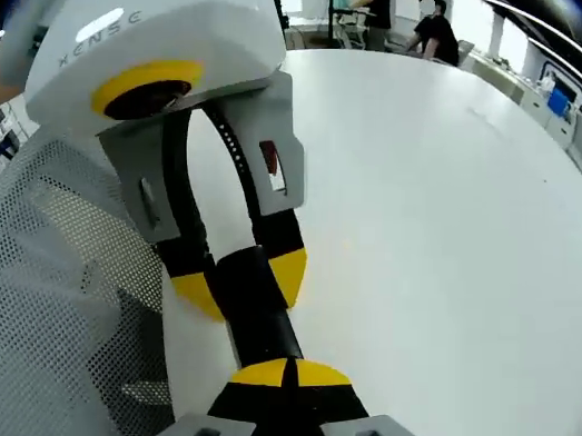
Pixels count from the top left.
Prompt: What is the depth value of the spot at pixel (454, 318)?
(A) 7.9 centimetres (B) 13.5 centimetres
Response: (B) 13.5 centimetres

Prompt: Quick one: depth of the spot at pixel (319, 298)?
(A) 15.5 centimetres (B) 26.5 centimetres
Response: (A) 15.5 centimetres

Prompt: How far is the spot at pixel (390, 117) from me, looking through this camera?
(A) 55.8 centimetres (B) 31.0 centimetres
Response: (B) 31.0 centimetres

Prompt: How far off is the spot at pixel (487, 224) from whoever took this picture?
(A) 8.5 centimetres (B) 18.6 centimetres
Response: (B) 18.6 centimetres

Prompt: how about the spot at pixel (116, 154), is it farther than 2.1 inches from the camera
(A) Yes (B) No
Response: (A) Yes

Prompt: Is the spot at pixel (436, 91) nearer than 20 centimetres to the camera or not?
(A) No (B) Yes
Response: (A) No

